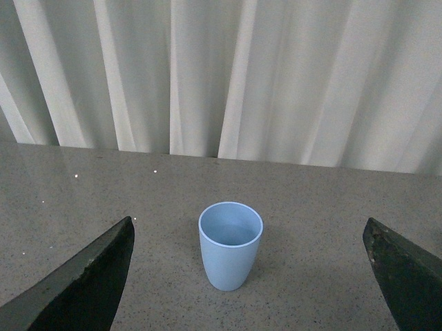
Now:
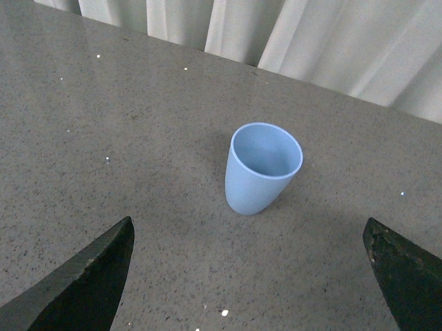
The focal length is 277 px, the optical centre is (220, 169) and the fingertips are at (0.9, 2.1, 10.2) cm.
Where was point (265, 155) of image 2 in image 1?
[234, 229]
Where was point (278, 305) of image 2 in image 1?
out of view
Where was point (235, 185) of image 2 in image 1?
[211, 263]
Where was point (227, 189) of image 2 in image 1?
[207, 269]
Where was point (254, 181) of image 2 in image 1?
[226, 253]
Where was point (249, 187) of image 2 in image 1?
[223, 260]
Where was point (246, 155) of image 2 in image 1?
[216, 233]
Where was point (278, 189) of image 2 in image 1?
[250, 256]
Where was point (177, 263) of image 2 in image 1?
out of view
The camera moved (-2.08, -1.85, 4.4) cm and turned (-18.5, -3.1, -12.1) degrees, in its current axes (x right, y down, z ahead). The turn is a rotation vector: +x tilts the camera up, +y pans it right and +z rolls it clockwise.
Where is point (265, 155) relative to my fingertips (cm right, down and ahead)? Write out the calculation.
Same point in image 1: (234, 229)
Lens distortion: small
With the camera's turn undone = (234, 229) rotated by (18.5, 3.1, 12.1) degrees = (245, 142)
Parallax in x = 245 - 265 = -20 px
Pixels from centre = 245 - 220 = 25 px
Depth = (focal length · move right - pixels from centre · move ahead) / parallax = (277 · (-2.08) - 25 · 4.4) / (-20) = (-576.16 - 110) / (-20) = -686.16 / (-20) = 34.3 cm
Right of the camera = (x - centre x) · depth / focal length = (265 - 220) · 34.3 / 277 = 5.6 cm
Down from the camera = (y - centre y) · depth / focal length = (155 - 169) · 34.3 / 277 = -1.7 cm
Offset = (right, down, depth) - fingertips = (5.6, -1.7, 34.3) - (0.9, 2.1, 10.2) = (4.7, -3.8, 24.1) cm
Between the fingers? no
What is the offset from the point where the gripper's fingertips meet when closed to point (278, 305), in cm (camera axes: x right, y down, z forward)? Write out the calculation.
Same point in image 1: out of view, so can't triangulate
Estimated depth ≈ 29.4 cm
Right of the camera ≈ 6.2 cm
Down from the camera ≈ 14.6 cm
Offset = (right, down, depth) - fingertips = (6.2, 14.6, 29.4) - (0.9, 2.1, 10.2) = (5.3, 12.5, 19.2) cm
Between the fingers? no
